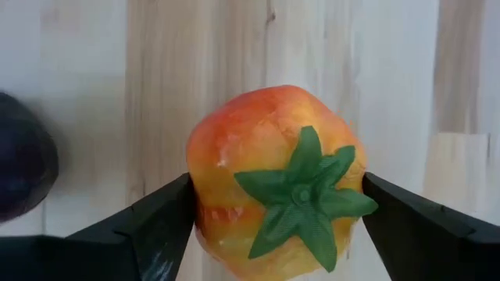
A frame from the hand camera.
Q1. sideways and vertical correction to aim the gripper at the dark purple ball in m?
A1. Adjust 0.103 m left and 0.016 m up.

